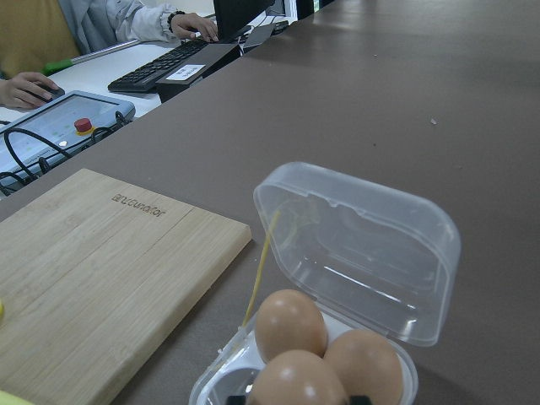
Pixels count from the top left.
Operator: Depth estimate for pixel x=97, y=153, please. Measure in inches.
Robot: 20.3 in.
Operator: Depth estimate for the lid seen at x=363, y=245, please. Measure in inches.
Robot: 9.0 in.
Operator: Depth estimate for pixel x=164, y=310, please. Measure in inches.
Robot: 11.3 in.
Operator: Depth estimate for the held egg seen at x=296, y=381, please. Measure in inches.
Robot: 5.6 in.
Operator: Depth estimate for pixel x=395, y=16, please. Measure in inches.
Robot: 31.8 in.
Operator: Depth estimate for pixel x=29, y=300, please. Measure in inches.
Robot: 12.2 in.
